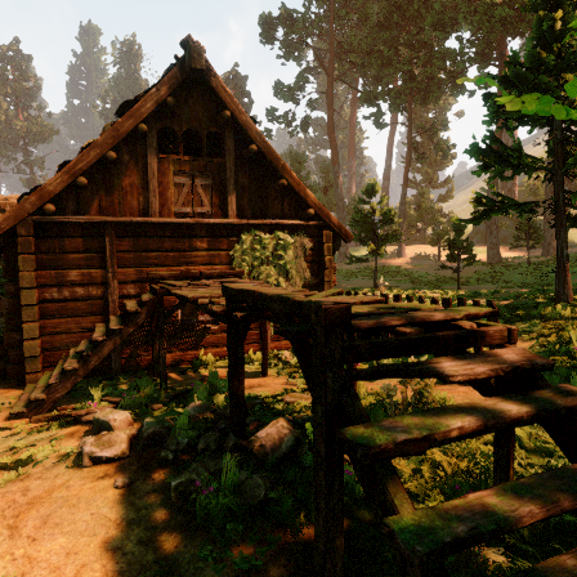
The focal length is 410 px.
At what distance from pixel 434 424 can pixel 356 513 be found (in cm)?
185

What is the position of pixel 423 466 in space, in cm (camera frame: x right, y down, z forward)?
(127, 171, 403)

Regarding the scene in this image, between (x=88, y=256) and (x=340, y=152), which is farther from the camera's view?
(x=340, y=152)

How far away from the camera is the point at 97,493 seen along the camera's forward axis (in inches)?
154

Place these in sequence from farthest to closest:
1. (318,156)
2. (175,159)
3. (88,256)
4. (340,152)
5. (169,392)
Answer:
1. (318,156)
2. (340,152)
3. (175,159)
4. (88,256)
5. (169,392)

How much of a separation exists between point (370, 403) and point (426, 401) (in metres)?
0.71

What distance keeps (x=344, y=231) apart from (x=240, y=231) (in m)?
3.24

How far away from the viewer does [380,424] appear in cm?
218

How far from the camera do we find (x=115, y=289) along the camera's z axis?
9522mm

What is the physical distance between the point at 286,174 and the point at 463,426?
32.7 feet

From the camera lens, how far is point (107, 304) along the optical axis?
9.55 metres

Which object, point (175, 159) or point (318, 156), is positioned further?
point (318, 156)

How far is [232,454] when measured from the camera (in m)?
4.33

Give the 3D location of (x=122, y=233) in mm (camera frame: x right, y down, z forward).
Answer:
(-3977, -1309, 9625)

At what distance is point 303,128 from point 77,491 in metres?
38.9

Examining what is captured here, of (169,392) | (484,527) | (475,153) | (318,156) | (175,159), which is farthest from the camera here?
(318,156)

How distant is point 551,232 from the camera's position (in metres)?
32.1

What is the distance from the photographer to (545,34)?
1093 cm

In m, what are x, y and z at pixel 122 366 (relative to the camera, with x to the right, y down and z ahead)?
(-4.05, 1.89, 9.79)

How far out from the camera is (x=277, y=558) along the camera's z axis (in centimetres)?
313

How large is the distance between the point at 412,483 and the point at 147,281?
7.97m

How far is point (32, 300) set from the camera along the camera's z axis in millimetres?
8570

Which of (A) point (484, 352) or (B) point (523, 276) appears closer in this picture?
(A) point (484, 352)
